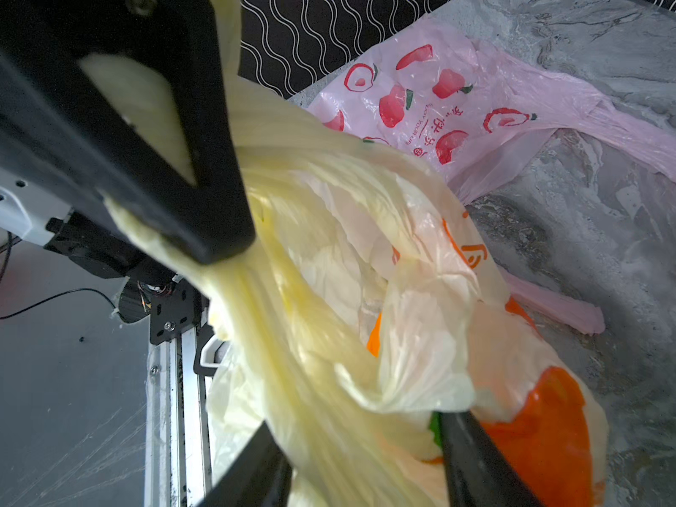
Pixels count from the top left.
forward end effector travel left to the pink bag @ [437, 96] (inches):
15.0
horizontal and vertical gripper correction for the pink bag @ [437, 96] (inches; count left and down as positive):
-3.5, -3.5
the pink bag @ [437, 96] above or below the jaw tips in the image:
above
